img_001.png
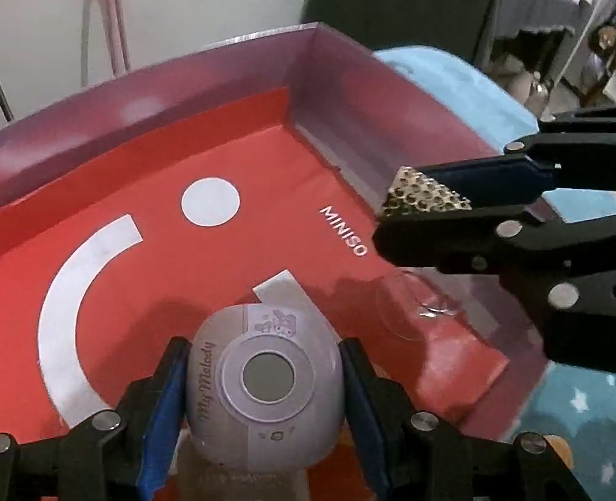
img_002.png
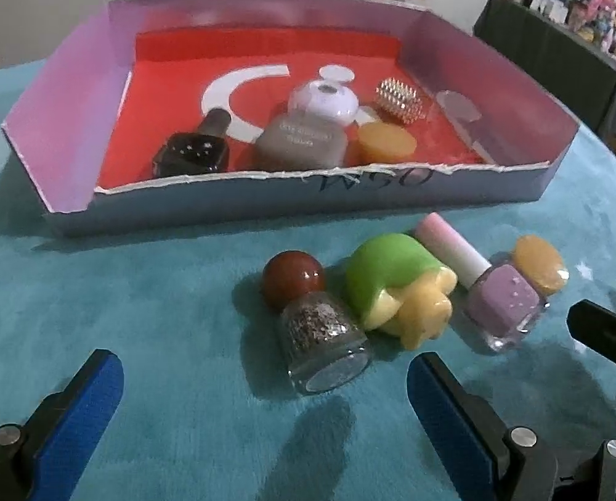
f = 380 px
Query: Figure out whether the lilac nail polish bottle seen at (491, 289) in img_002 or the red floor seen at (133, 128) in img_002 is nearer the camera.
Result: The lilac nail polish bottle.
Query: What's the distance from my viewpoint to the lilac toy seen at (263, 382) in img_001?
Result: 97 millimeters.
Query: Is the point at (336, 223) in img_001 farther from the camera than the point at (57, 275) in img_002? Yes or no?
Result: Yes.
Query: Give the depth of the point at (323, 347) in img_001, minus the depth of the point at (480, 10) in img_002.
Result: -1090 millimeters.
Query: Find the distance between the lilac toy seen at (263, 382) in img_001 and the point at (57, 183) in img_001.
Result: 150 millimeters.
